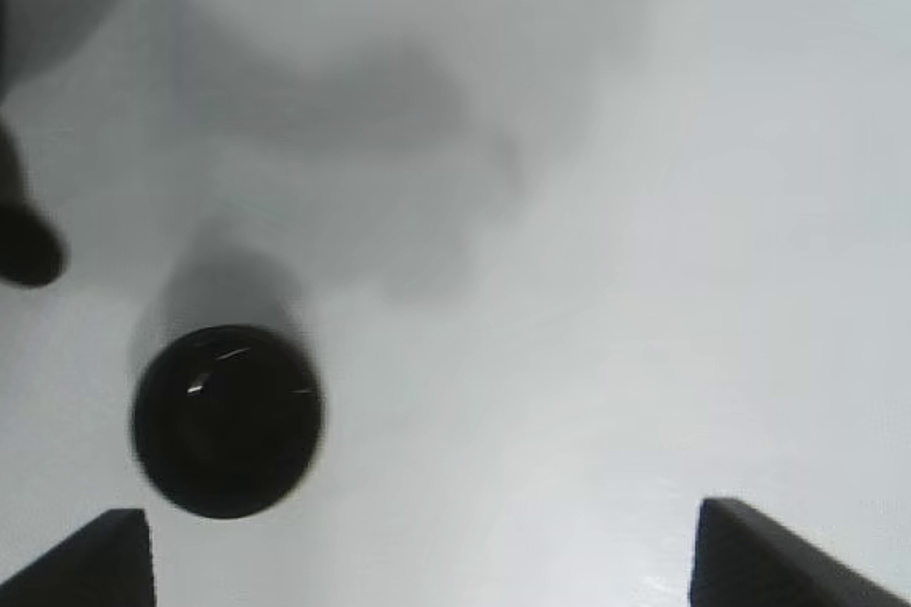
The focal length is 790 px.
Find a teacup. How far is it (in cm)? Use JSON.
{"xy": [224, 418], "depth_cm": 25.2}
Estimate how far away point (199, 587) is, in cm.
10.1
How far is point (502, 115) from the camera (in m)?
0.253
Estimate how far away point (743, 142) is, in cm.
25.6
